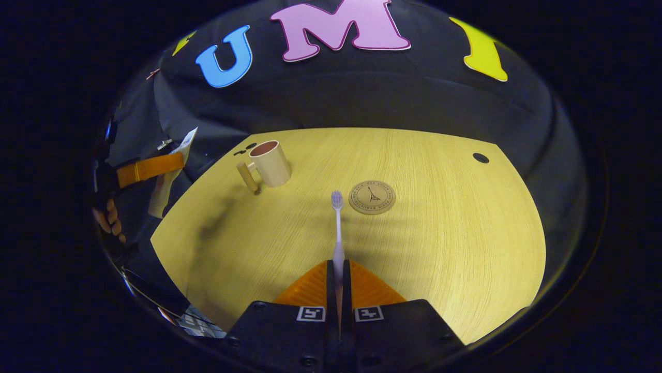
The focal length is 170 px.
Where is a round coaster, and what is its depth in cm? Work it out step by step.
Location: (371, 195)
Endpoints: (349, 197), (394, 197)
Apparent size = 394 - 349 = 45 px
Real size ~ 8.5 cm
Depth = focal length * real size / apparent size = 170 * 8.5 / 45 = 32.1 cm
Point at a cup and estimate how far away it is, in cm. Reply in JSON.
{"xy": [270, 163], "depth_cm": 33.4}
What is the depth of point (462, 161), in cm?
33.5
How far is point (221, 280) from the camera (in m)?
0.212
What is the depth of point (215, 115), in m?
0.598
